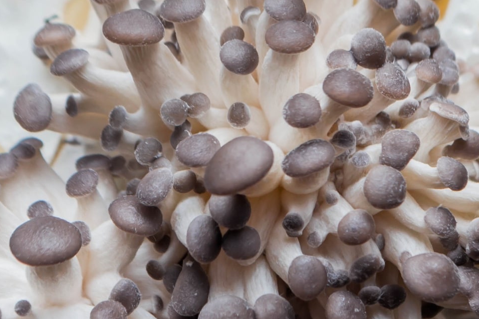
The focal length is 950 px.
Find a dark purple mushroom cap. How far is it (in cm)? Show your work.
Position in the image: (45, 241)
Endpoints: (9, 245), (81, 238)
Size in the image = sqrt((81 - 9)**2 + (245 - 238)**2) = 72 px
Physical size ~ 1.5 cm
Distance = focal length * physical size / size in the image = 950 * 1.5 / 72 = 19.8 cm
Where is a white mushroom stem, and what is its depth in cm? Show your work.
Position in the image: (202, 55)
Endpoints: (191, 21), (217, 106)
Size in the image = sqrt((217 - 191)**2 + (106 - 21)**2) = 89 px
Physical size ~ 2.1 cm
Distance = focal length * physical size / size in the image = 950 * 2.1 / 89 = 22.4 cm
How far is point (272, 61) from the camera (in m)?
0.21
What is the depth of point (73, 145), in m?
0.27
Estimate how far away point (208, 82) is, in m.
0.22
